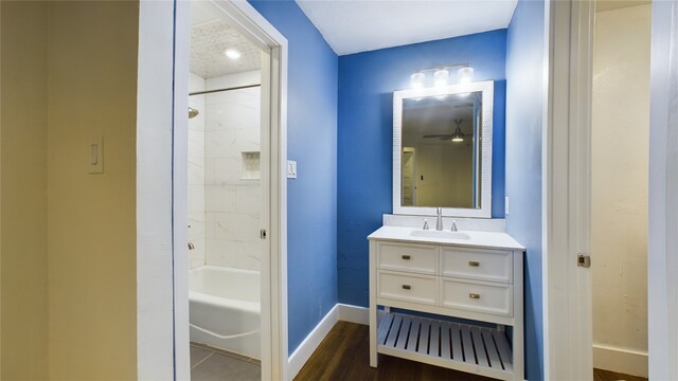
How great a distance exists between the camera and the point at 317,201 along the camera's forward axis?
194 centimetres

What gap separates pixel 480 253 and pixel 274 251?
1165 millimetres

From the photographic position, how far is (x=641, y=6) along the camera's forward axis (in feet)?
5.14

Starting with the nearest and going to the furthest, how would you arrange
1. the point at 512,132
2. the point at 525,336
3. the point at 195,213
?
the point at 525,336
the point at 512,132
the point at 195,213

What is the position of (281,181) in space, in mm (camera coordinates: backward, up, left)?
(-1467, 51, 324)

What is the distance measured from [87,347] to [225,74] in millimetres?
2475

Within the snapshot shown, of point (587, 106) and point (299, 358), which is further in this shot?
point (299, 358)

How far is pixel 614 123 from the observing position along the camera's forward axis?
63.5 inches

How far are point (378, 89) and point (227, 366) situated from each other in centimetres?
234

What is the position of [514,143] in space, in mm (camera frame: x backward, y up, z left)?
(-1646, 297, -1105)

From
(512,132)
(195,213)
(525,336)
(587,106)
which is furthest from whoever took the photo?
(195,213)

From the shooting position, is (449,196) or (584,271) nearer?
(584,271)

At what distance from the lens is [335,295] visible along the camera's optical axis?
223cm

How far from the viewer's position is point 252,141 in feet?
8.39

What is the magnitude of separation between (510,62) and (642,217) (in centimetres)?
125

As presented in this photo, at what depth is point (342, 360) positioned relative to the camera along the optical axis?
5.71 feet

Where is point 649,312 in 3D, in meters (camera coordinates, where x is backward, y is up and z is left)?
(-0.41, -0.19, -0.49)

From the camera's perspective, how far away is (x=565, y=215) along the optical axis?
1057mm

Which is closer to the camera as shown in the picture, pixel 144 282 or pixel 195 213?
pixel 144 282

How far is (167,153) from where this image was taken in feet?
2.74

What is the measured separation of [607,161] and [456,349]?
4.97 feet

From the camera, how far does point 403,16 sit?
5.75 ft

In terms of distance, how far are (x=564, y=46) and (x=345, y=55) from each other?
160cm
